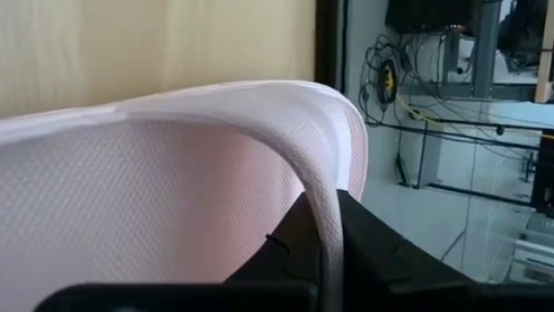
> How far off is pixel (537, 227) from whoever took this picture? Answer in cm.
480.4
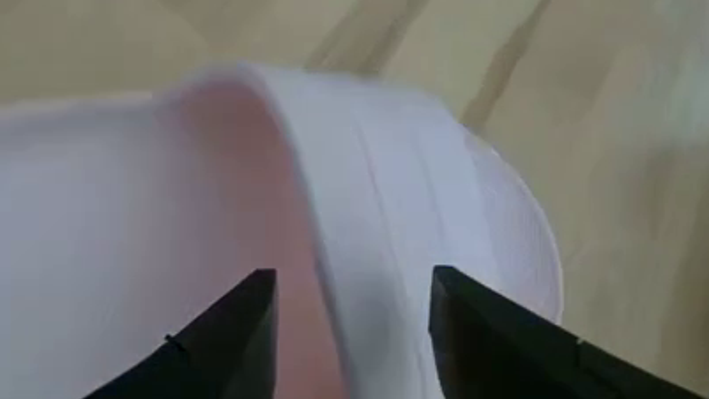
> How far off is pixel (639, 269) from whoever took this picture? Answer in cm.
28.4
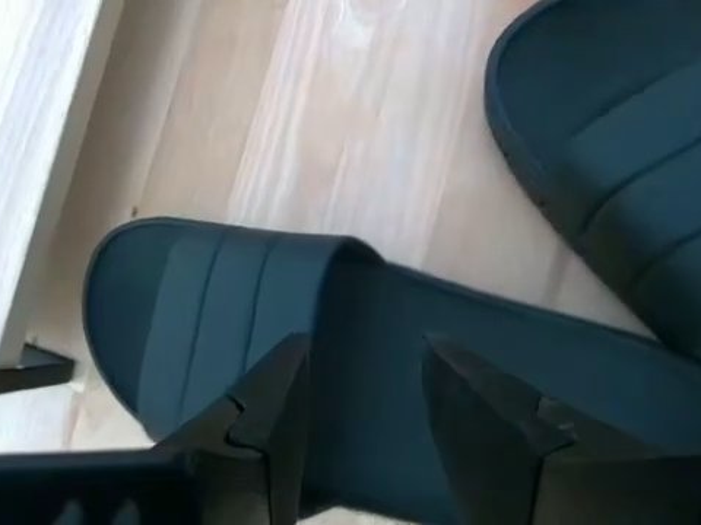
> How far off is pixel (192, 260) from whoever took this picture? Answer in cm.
16.2
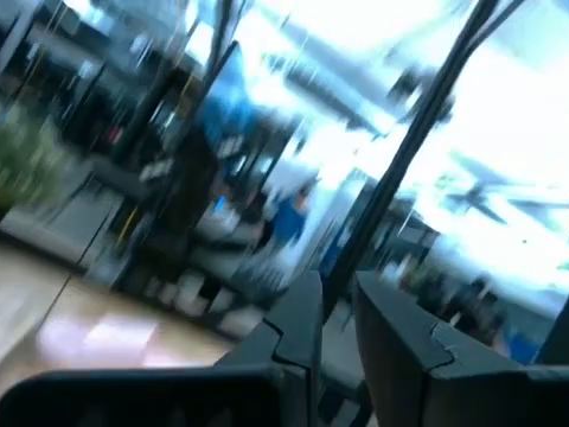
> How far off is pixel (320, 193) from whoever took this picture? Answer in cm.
296.9
